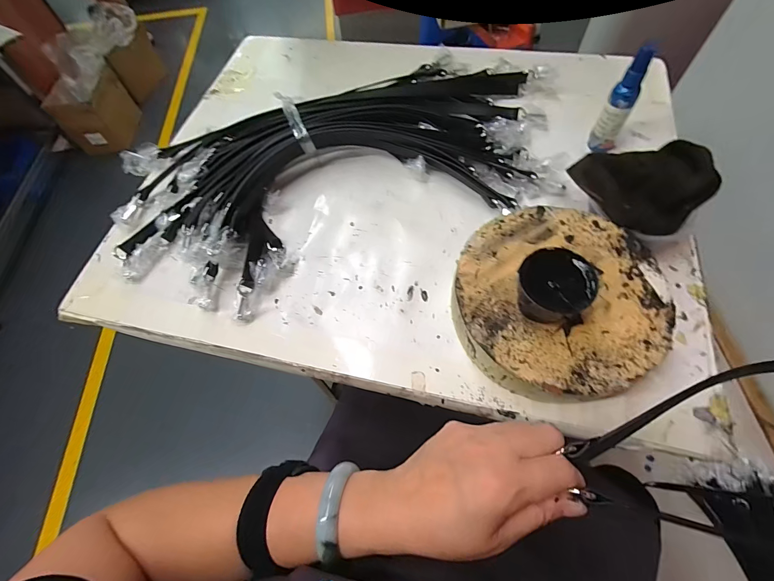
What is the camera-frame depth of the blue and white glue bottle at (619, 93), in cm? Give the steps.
Edge pixels: (648, 44), (597, 152)
True span across the line of sight ≈ 14.9 cm
Span in the image = √((648 - 597)² + (152 - 44)²) = 119 px
Focal length ≈ 350 px
Depth = focal length · true span / span in the image = 350 · 14.9 / 119 = 43.8 cm
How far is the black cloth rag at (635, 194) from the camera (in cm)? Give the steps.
Edge pixels: (571, 179), (713, 157)
True span across the line of sight ≈ 15.5 cm
Span in the image = √((713 - 571)² + (179 - 157)²) = 144 px
Depth = focal length · true span / span in the image = 350 · 15.5 / 144 = 37.7 cm
